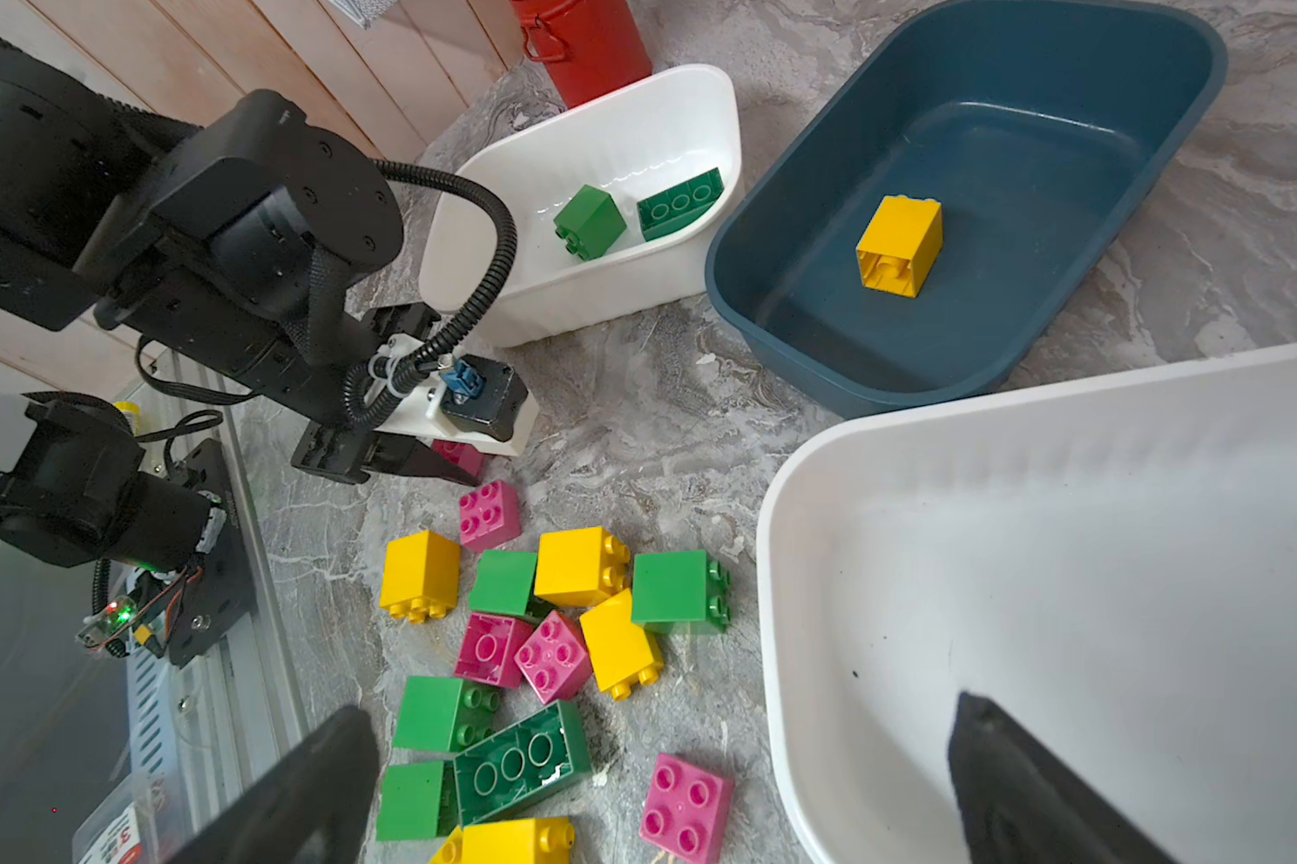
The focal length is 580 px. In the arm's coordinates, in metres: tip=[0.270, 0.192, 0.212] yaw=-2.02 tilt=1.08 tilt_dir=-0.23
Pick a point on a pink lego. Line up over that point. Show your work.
Pink lego: pixel (685, 817)
Spot straight below the gripper: (798, 768)
Error right in the image ≈ -0.057 m
Error up in the image ≈ -0.013 m
Image right, in the arm's axes = (cos(yaw), sin(yaw)) = (cos(-2.02), sin(-2.02)) = (-0.434, -0.901)
Image up, in the arm's axes = (-sin(yaw), cos(yaw)) = (0.901, -0.434)
Move = error right * image right + error up * image up = -0.057 * (-0.434, -0.901) + (-0.013) * (0.901, -0.434) = (0.013, 0.057) m
Target = tip + move = (0.270, 0.192) + (0.013, 0.057) = (0.283, 0.249) m
Length of the move = sqrt(0.013^2 + 0.057^2) = 0.058 m
Already lined up (within 0.02 m)? 0.058 >= 0.02, so no
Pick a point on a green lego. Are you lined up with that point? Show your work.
Green lego: pixel (534, 755)
Spot straight below the gripper: (798, 768)
Error right in the image ≈ -0.134 m
Error up in the image ≈ 0.010 m
Image right, in the arm's axes = (cos(yaw), sin(yaw)) = (cos(-2.02), sin(-2.02)) = (-0.434, -0.901)
Image up, in the arm's axes = (-sin(yaw), cos(yaw)) = (0.901, -0.434)
Move = error right * image right + error up * image up = -0.134 * (-0.434, -0.901) + 0.010 * (0.901, -0.434) = (0.067, 0.116) m
Target = tip + move = (0.270, 0.192) + (0.067, 0.116) = (0.337, 0.308) m
Length of the move = sqrt(0.067^2 + 0.116^2) = 0.134 m
Lined up (within 0.02 m)? 0.134 >= 0.02, so no
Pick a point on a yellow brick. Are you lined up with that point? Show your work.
Yellow brick: pixel (900, 244)
Spot straight below the gripper: (798, 768)
Error right in the image ≈ 0.083 m
Error up in the image ≈ 0.231 m
Image right, in the arm's axes = (cos(yaw), sin(yaw)) = (cos(-2.02), sin(-2.02)) = (-0.434, -0.901)
Image up, in the arm's axes = (-sin(yaw), cos(yaw)) = (0.901, -0.434)
Move = error right * image right + error up * image up = 0.083 * (-0.434, -0.901) + 0.231 * (0.901, -0.434) = (0.172, -0.175) m
Target = tip + move = (0.270, 0.192) + (0.172, -0.175) = (0.442, 0.017) m
Length of the move = sqrt(0.172^2 + (-0.175)^2) = 0.245 m
Lined up (within 0.02 m)? 0.245 >= 0.02, so no
